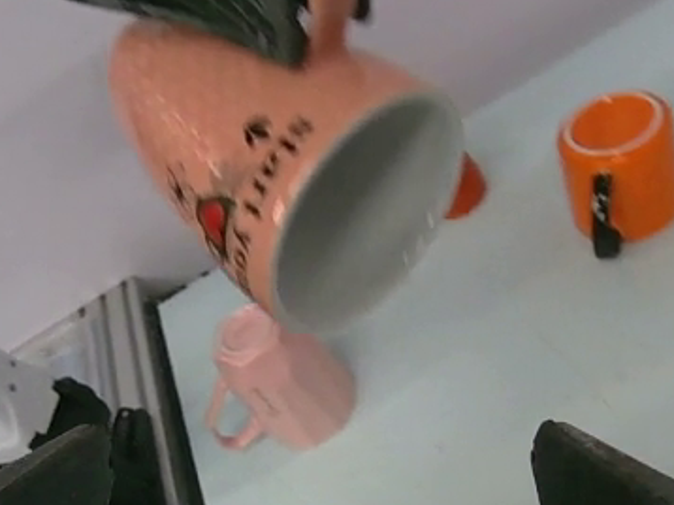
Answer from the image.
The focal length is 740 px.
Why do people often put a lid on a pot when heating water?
A lid keeps heat in, so the water boils sooner.
Is the mug at [262, 142] found on the right side of the jaws from the camera's view?
No
How far must I push the gripper forward so the fingertips line up with the mug at [262, 142]? A rough figure will do. Reply in plain English.
6 centimeters or so.
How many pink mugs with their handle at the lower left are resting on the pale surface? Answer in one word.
One
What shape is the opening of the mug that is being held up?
The opening of the held mug is round.
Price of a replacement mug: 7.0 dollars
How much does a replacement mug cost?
A replacement mug costs 7.0 dollars.
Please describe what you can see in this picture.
A peach mug with dark lettering is held up over a pale surface, with a pink mug and an orange mug resting below it.
